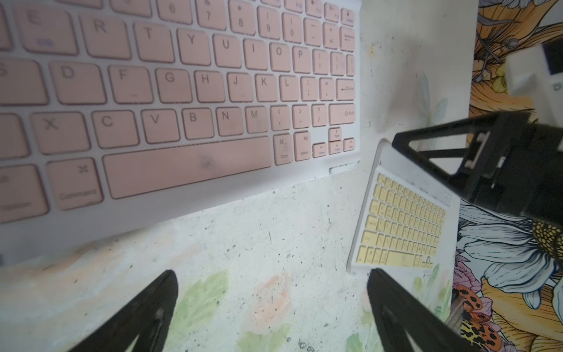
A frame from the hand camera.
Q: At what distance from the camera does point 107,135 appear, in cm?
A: 8.0cm.
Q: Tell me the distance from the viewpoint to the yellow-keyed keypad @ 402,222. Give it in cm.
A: 28.0cm.
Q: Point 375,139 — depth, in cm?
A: 22.5cm.
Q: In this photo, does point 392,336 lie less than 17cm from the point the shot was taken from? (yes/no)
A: Yes.
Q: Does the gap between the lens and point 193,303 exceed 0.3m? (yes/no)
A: No.
